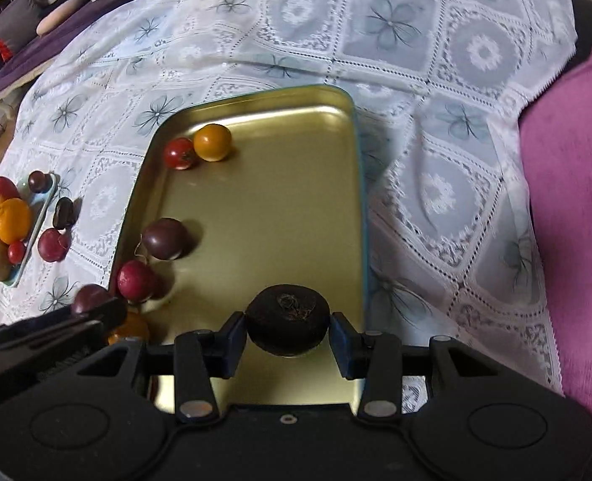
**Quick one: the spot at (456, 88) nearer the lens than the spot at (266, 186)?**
no

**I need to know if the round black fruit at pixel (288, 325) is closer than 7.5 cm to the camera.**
no

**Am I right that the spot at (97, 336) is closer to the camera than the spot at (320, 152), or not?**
yes

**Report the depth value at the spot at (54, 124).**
about 41.8 cm

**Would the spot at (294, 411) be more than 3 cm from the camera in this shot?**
yes

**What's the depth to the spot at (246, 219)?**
about 27.3 cm

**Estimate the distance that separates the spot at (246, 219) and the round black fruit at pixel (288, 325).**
about 16.0 cm

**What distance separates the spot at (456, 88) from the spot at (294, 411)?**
about 42.3 cm

